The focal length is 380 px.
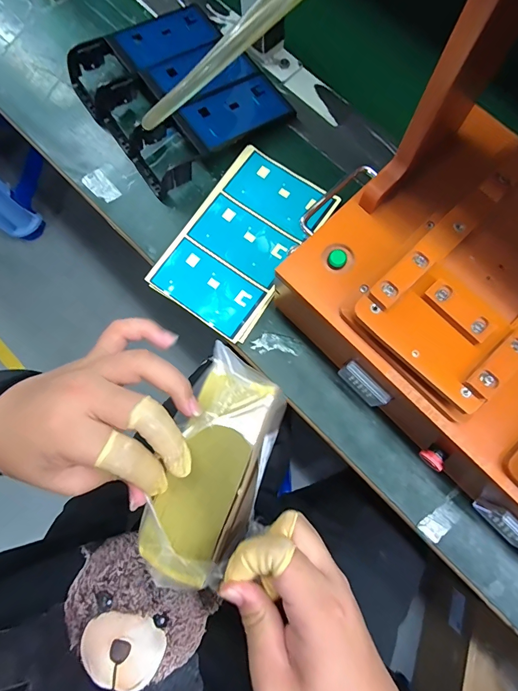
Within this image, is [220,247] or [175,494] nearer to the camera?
[175,494]

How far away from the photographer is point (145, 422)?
21.0 cm

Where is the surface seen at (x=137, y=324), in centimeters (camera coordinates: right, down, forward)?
(-8.1, -1.4, 24.8)

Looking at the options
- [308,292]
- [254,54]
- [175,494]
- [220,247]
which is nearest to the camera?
[175,494]

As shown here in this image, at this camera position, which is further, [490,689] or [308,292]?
[490,689]

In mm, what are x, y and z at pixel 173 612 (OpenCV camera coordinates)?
(-67, 209, 294)

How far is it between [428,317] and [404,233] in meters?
0.092

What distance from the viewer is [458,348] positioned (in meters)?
0.285

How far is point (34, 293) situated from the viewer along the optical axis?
1.560 meters

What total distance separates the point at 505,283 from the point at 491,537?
0.279 metres

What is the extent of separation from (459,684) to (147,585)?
0.919 m

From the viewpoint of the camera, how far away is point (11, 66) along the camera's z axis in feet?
1.825

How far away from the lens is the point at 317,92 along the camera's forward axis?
52.1 centimetres

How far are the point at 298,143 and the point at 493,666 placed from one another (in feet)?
3.588

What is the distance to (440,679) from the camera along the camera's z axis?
874mm

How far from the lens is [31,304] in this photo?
62.53 inches

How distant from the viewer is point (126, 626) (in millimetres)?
271

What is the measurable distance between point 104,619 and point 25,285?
157.4cm

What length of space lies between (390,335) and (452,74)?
17.3 cm

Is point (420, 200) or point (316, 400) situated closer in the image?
point (420, 200)

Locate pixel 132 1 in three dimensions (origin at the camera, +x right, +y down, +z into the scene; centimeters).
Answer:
(-19.7, -53.5, 58.4)

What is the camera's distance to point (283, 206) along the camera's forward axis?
0.480m

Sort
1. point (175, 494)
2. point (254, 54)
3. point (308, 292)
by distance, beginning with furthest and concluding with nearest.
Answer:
point (254, 54) → point (308, 292) → point (175, 494)
